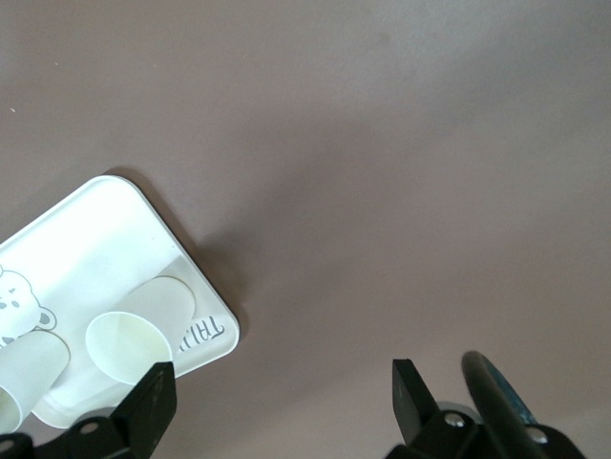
Operator: Would at least one of these be false in the camera view: 'the cup is left of the gripper', 'the gripper is right of the cup'?
Robot: no
Operator: To extend this photo's scene beyond the gripper, continuing away from the cup, should I add canvas on the left or right edge?
Robot: right
Operator: Would shoving the tray located at (102, 243) leftward bring it closer to the middle of the picture?
Robot: no
